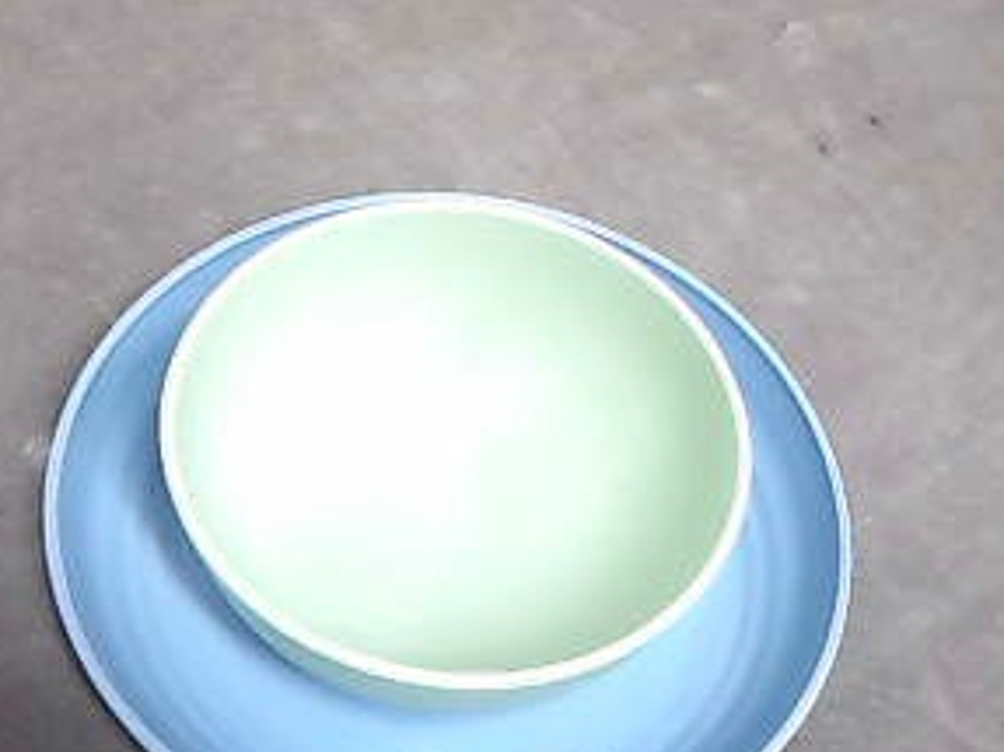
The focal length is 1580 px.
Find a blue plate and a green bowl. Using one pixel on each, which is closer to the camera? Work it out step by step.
Blue plate: pixel (683, 718), depth ≈ 38.9 cm
Green bowl: pixel (460, 438), depth ≈ 43.1 cm
Compare the depths: 38.9 < 43.1
Closer to the camera: blue plate
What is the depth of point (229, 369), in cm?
39.1
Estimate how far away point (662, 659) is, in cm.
39.9
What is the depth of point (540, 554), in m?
0.414
